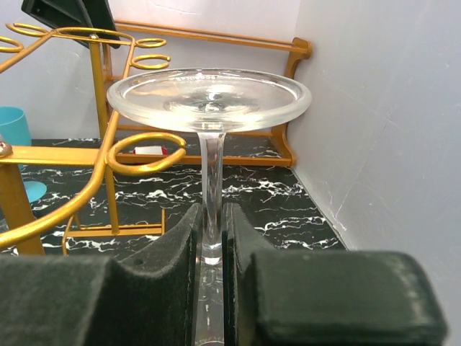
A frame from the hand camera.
fingertips → the stem at (212, 142) (cm):
4.7
